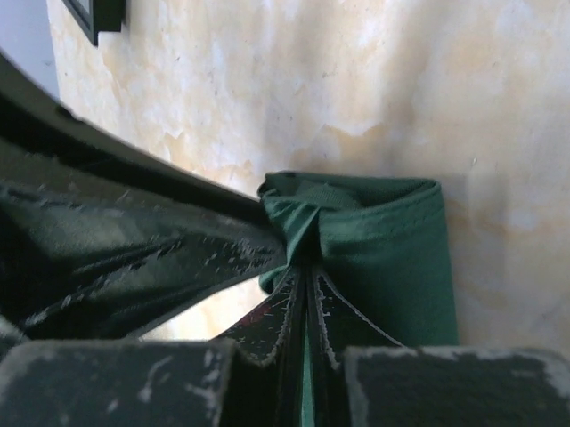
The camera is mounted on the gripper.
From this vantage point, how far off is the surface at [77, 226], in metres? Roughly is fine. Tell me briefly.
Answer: Close to 0.11 m.
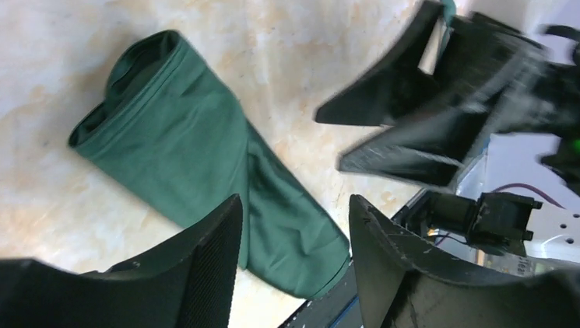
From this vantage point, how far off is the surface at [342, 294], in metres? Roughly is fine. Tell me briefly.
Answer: Close to 0.42 m.
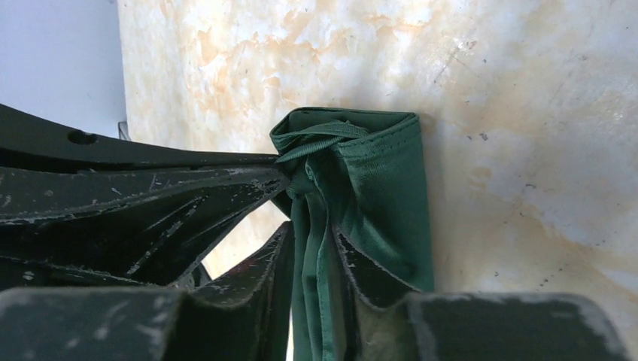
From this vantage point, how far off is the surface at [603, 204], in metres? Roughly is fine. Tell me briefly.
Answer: Close to 0.09 m.
